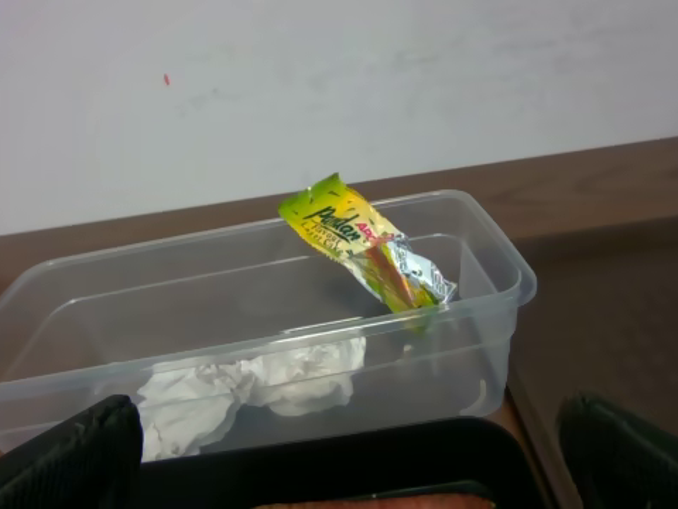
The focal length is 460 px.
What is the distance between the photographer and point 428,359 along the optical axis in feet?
0.780

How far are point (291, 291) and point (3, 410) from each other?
0.634 ft

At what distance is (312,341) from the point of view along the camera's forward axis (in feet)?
0.720

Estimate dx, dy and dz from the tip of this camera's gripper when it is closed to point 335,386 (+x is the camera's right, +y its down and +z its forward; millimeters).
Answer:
(-3, 37, 152)

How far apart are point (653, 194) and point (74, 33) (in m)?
0.661

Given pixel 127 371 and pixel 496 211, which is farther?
pixel 496 211

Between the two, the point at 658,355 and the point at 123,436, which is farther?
the point at 658,355

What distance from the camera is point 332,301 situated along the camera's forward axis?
37.7cm

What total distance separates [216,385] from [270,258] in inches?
4.59

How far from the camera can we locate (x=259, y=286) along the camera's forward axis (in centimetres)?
35.3

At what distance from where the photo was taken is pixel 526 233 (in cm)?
44.4

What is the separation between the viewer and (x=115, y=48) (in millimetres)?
531

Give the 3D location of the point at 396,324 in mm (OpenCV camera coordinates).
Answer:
(27, 34, 220)

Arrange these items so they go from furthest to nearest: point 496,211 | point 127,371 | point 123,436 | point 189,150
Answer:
point 189,150, point 496,211, point 127,371, point 123,436

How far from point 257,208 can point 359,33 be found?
0.793ft

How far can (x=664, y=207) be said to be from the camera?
0.447 m

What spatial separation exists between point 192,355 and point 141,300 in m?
0.146

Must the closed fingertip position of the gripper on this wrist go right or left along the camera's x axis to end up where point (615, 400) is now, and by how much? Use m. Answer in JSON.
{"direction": "right", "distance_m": 0.164}

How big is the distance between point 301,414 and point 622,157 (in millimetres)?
517

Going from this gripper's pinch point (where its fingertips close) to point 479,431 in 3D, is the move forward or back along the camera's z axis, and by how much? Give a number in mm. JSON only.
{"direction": "forward", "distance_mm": 131}

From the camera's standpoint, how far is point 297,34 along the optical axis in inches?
20.60

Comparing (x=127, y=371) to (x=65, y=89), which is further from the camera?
(x=65, y=89)

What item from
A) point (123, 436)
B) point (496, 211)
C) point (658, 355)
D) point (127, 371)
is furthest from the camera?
point (496, 211)

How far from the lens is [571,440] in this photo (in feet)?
0.299

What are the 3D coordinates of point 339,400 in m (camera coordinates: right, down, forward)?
(0.000, 0.081, 0.254)

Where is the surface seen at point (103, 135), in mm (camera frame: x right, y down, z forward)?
(-297, -150, 581)

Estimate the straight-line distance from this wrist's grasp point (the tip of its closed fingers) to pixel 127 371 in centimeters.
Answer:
16.4
